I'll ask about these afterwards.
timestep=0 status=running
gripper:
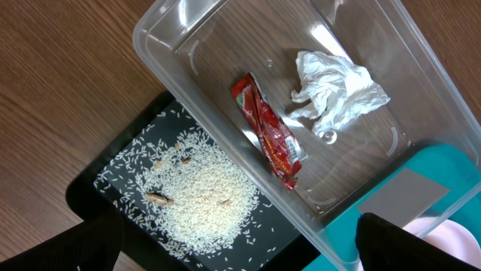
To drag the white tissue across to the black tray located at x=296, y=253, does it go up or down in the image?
Down.
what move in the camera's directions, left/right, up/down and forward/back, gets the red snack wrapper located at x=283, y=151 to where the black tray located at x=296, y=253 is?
Right by 1.1 in, then down by 5.6 in, then forward by 1.9 in.
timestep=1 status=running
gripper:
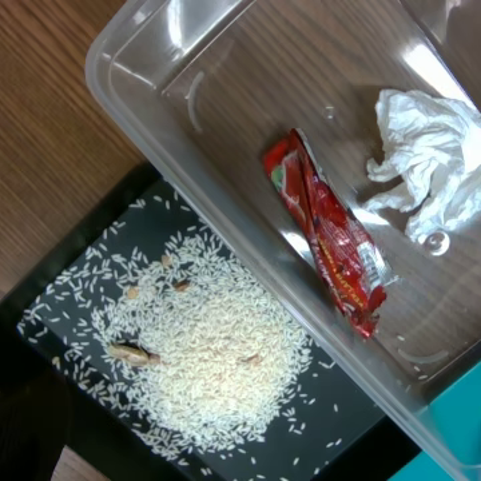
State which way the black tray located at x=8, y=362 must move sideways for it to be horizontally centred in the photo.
Right.
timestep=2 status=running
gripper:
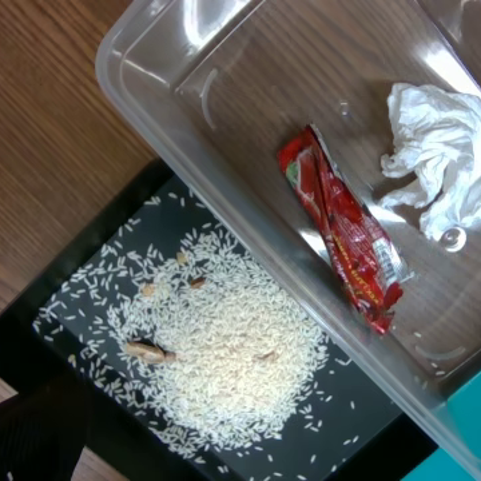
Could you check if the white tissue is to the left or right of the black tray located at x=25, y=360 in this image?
Right.
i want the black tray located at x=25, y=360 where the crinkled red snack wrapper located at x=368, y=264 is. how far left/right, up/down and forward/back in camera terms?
Right by 9.2 in, then up by 2.6 in, then back by 0.1 in.
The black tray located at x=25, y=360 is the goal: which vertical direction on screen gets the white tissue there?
Down.
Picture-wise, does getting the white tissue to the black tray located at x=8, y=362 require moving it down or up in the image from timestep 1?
Down.
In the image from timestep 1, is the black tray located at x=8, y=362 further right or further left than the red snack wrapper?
Left.
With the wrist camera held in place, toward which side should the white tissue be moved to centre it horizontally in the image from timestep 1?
Left.
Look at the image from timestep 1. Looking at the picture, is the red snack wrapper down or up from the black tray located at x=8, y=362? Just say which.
Up.
